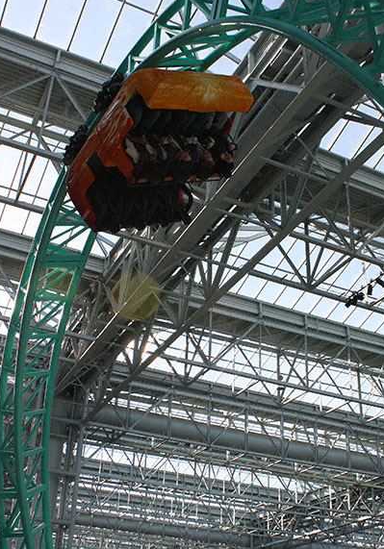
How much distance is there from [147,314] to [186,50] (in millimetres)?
9632

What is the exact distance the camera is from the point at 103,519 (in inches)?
1698

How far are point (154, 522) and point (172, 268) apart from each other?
31007 mm

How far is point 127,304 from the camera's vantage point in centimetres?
1927

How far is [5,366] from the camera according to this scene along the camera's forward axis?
695 inches

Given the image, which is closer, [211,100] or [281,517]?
[211,100]

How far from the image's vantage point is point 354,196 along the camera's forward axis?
60.3 ft

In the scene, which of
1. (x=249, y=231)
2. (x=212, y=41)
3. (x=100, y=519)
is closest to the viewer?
(x=212, y=41)

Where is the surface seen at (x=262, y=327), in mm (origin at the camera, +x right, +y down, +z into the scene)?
(2760, 2080, 26285)

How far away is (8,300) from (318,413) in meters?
13.3

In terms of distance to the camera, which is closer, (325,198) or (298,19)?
(298,19)

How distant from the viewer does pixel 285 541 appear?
46532 millimetres

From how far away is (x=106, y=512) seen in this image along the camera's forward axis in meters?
48.6

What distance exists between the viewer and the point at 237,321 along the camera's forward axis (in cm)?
2591

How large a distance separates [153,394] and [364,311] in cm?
998

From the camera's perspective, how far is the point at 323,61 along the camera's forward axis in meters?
11.8

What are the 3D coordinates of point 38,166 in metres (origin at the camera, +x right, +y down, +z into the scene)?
(-4.81, -3.39, 21.26)

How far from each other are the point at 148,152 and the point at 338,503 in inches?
1444

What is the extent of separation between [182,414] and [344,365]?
984 centimetres

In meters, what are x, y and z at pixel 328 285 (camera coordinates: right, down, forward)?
(5.10, 0.40, 24.98)

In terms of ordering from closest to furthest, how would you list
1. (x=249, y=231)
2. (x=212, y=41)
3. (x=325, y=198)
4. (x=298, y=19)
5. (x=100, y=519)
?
(x=298, y=19)
(x=212, y=41)
(x=325, y=198)
(x=249, y=231)
(x=100, y=519)

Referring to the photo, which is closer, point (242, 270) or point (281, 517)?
point (242, 270)

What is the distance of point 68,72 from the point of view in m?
16.8
